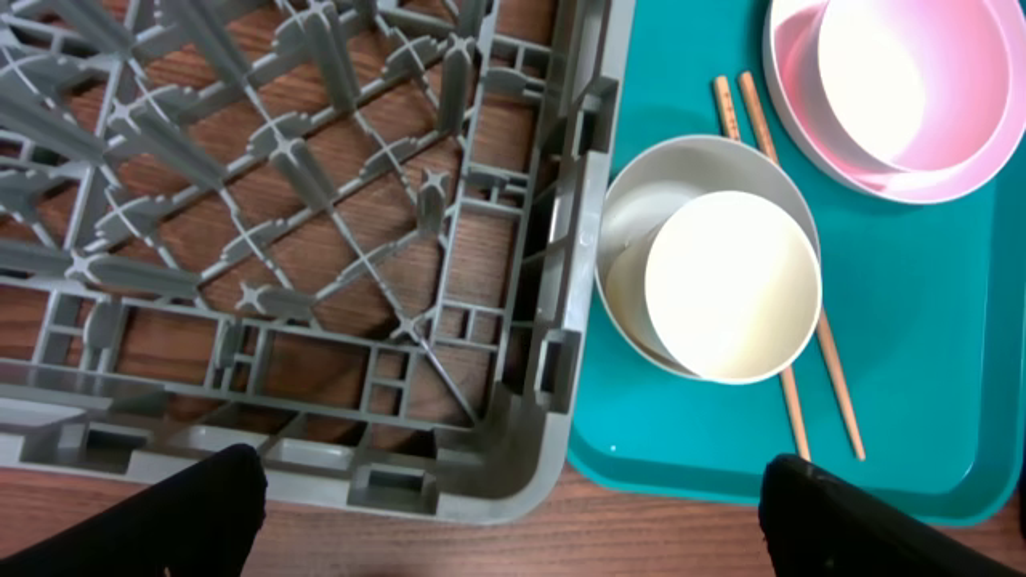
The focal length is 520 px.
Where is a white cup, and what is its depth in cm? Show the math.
Pixel: (714, 281)
Opposite edges: (668, 220), (778, 370)
Size in the image = √((778 − 668)² + (370 − 220)²) = 186 px
True size ≈ 7.6 cm
Depth = focal length × true size ÷ size in the image = 520 × 7.6 ÷ 186 = 21.2 cm
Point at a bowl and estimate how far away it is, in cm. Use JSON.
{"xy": [690, 167], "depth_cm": 26.6}
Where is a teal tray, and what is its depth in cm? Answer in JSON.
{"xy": [678, 438], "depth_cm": 29.0}
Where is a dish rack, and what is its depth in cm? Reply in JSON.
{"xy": [98, 422], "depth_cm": 17.5}
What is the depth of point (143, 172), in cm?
25.2
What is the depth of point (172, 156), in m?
0.200
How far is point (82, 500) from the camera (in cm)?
24.1
